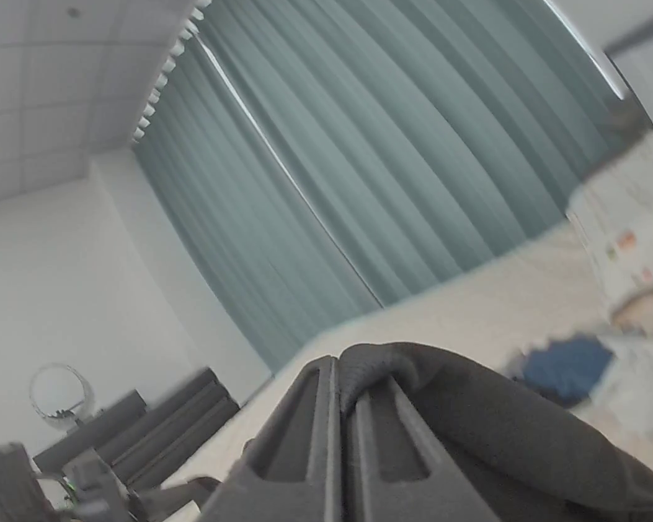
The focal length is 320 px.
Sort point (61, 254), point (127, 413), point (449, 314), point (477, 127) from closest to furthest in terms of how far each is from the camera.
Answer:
point (449, 314) → point (477, 127) → point (127, 413) → point (61, 254)

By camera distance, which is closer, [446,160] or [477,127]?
[477,127]

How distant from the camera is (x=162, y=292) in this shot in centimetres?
280.9

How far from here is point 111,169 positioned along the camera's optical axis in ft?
9.211

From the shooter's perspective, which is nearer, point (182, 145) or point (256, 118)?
point (256, 118)

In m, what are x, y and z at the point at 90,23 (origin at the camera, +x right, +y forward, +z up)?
(-1.597, 1.443, 1.464)

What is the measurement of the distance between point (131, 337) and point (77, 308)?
558mm

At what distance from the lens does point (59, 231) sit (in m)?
2.613

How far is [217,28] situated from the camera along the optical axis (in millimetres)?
1841

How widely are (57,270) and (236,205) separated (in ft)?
6.203

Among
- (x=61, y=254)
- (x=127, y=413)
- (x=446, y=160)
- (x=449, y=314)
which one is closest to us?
(x=449, y=314)

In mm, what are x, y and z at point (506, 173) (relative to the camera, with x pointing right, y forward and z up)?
(870, 1371, 389)

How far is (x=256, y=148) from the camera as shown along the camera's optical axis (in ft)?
6.897

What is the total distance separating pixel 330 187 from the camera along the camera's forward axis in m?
1.926

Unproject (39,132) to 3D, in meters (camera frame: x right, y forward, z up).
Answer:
(-2.409, 1.970, 0.931)

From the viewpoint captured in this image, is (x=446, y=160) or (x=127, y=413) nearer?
(x=446, y=160)

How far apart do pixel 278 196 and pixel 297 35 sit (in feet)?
3.499

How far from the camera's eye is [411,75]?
4.547 ft

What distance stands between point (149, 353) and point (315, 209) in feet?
6.986

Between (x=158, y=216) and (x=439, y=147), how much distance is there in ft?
8.973

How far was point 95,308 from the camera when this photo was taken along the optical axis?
2633mm

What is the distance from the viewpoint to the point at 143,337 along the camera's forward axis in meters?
2.828

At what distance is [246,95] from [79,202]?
2284mm
